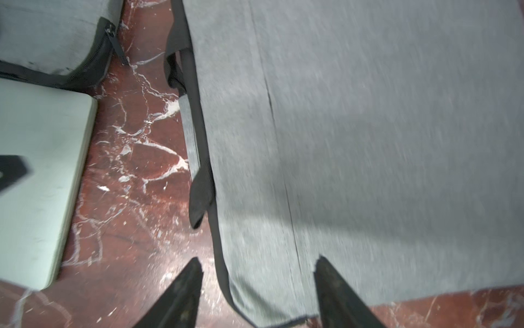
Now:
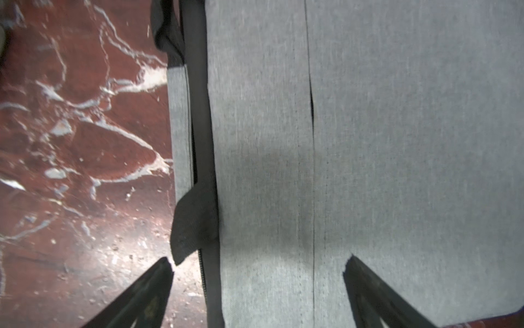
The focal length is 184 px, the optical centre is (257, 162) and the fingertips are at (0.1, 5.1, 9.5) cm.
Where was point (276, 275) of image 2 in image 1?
[263, 231]
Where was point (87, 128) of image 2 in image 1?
[138, 147]
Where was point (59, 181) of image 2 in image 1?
[126, 183]
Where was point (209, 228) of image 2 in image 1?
[207, 195]
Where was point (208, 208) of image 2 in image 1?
[206, 182]
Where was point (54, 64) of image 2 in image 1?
[120, 112]
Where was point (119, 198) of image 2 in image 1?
[159, 190]
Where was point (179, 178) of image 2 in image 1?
[192, 169]
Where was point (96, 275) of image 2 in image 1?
[149, 245]
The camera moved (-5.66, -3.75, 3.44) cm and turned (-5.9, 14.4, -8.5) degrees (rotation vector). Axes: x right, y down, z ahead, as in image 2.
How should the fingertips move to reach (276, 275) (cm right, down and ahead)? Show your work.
In image 1: (263, 231)
Lens distortion: small
With the camera's turn undone = (263, 231) rotated by (5.9, -14.4, 8.5) degrees = (208, 209)
Disparity in x = 208 - 276 = -68 px
Pixels from centre = 208 - 257 = -49 px
Depth = (focal length * move right - pixels from centre * move ahead) / disparity = (184 * (-5.66) - (-49) * 3.44) / (-68) = (-1041.44 - (-168.56)) / (-68) = -872.88 / (-68) = 12.8 cm
Right of the camera ~ 1.3 cm
Down from the camera ~ 7.4 cm
Offset = (right, down, depth) - fingertips = (1.3, 7.4, 12.8) - (0.1, 5.1, 9.5) = (1.2, 2.3, 3.3) cm
Between the fingers? no
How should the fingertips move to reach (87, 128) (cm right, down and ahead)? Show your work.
In image 1: (138, 147)
Lens distortion: small
With the camera's turn undone = (138, 147) rotated by (5.9, -14.4, 8.5) degrees = (60, 96)
Disparity in y = 96 - 128 = -32 px
Pixels from centre = 96 - 162 = -66 px
Depth = (focal length * move down - pixels from centre * move ahead) / disparity = (184 * (-3.75) - (-66) * 3.44) / (-32) = (-690 - (-227.04)) / (-32) = -462.96 / (-32) = 14.5 cm
Right of the camera ~ -13.5 cm
Down from the camera ~ -2.4 cm
Offset = (right, down, depth) - fingertips = (-13.5, -2.4, 14.5) - (0.1, 5.1, 9.5) = (-13.6, -7.5, 5.0) cm
Between the fingers? no
